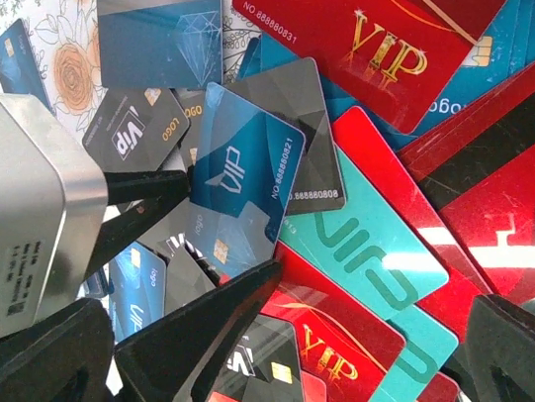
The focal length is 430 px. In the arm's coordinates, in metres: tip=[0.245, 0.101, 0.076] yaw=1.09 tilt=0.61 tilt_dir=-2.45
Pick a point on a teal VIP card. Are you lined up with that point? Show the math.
Teal VIP card: pixel (360, 244)
Spot straight below the gripper: (393, 234)
Gap right in the picture ≈ -0.012 m
Gap up in the picture ≈ -0.006 m
Picture right, in the arm's axes = (cos(yaw), sin(yaw)) = (cos(1.09), sin(1.09)) = (0.462, 0.887)
Picture up, in the arm's axes = (-sin(yaw), cos(yaw)) = (-0.887, 0.462)
Move = gap right * picture right + gap up * picture up = -0.012 * (0.462, 0.887) + (-0.006) * (-0.887, 0.462) = (0.000, -0.013) m
New position = tip + move = (0.245, 0.101) + (0.000, -0.013) = (0.245, 0.088) m
Length of the move = sqrt(0.000^2 + (-0.013)^2) = 0.013 m
Lined up (within 0.02 m)? 0.013 < 0.02, so yes
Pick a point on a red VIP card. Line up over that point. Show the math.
Red VIP card: pixel (380, 0)
Spot straight below the gripper: (393, 234)
Gap right in the picture ≈ -0.007 m
Gap up in the picture ≈ 0.076 m
Picture right, in the arm's axes = (cos(yaw), sin(yaw)) = (cos(1.09), sin(1.09)) = (0.462, 0.887)
Picture up, in the arm's axes = (-sin(yaw), cos(yaw)) = (-0.887, 0.462)
Move = gap right * picture right + gap up * picture up = -0.007 * (0.462, 0.887) + 0.076 * (-0.887, 0.462) = (-0.071, 0.029) m
New position = tip + move = (0.245, 0.101) + (-0.071, 0.029) = (0.174, 0.130) m
Length of the move = sqrt((-0.071)^2 + 0.029^2) = 0.077 m
Lined up before moving (within 0.02 m)? 0.077 >= 0.02, so no
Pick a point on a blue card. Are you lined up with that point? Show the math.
Blue card: pixel (158, 3)
Spot straight below the gripper: (393, 234)
Gap right in the picture ≈ -0.116 m
Gap up in the picture ≈ 0.087 m
Picture right, in the arm's axes = (cos(yaw), sin(yaw)) = (cos(1.09), sin(1.09)) = (0.462, 0.887)
Picture up, in the arm's axes = (-sin(yaw), cos(yaw)) = (-0.887, 0.462)
Move = gap right * picture right + gap up * picture up = -0.116 * (0.462, 0.887) + 0.087 * (-0.887, 0.462) = (-0.131, -0.063) m
New position = tip + move = (0.245, 0.101) + (-0.131, -0.063) = (0.114, 0.038) m
Length of the move = sqrt((-0.131)^2 + (-0.063)^2) = 0.145 m
Lined up (within 0.02 m)? 0.145 >= 0.02, so no
